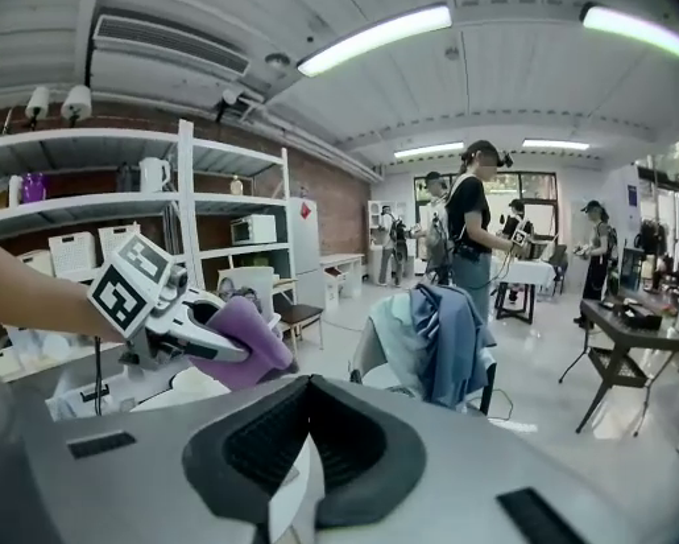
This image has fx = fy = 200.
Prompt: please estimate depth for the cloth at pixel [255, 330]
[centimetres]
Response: Approx. 21.7 centimetres

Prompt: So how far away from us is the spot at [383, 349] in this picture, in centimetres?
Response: Approx. 77.0 centimetres

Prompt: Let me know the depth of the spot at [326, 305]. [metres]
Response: Approx. 2.757 metres

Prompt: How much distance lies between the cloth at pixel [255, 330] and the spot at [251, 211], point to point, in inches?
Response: Approx. 87.5 inches

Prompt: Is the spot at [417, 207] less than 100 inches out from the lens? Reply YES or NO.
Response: NO

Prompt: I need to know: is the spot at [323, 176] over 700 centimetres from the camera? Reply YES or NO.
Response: NO

